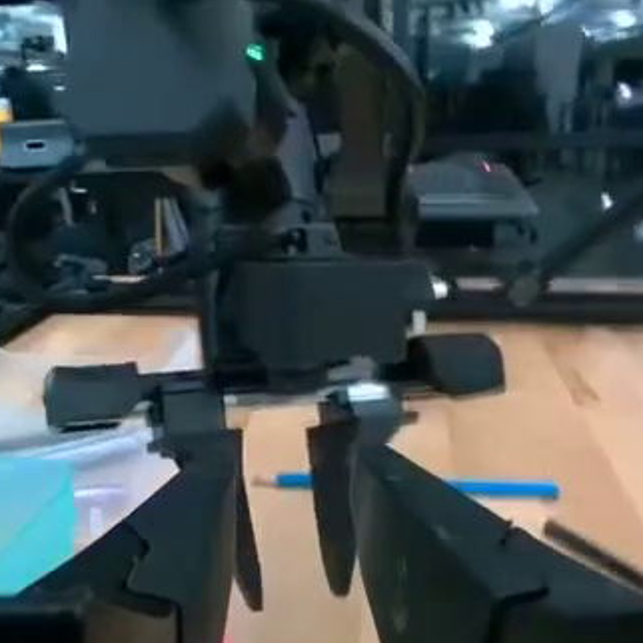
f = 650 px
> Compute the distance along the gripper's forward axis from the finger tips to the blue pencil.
Close to 22.3 cm.
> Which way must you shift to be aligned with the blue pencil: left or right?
Hmm, right.
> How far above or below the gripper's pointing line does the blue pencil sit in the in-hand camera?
A correction of 13.5 cm down.
